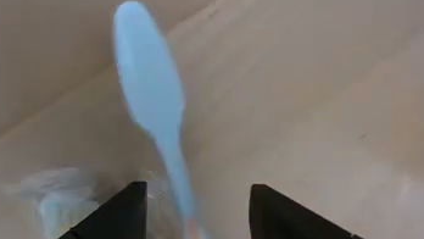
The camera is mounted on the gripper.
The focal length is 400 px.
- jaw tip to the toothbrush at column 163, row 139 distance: 1.9 cm
